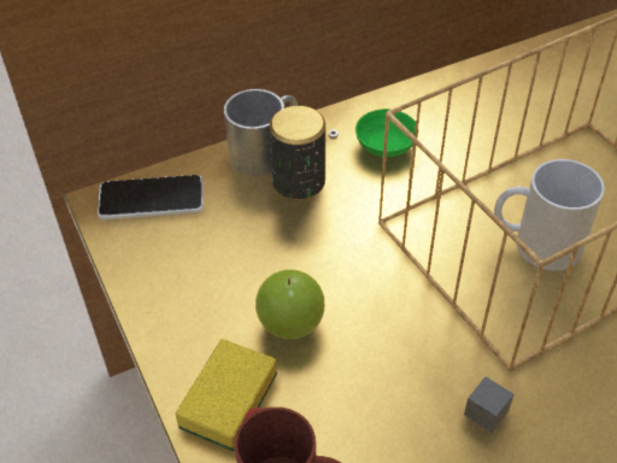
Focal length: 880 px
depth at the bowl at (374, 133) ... 1.281 metres
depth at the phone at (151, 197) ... 1.196 metres
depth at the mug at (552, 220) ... 1.050 metres
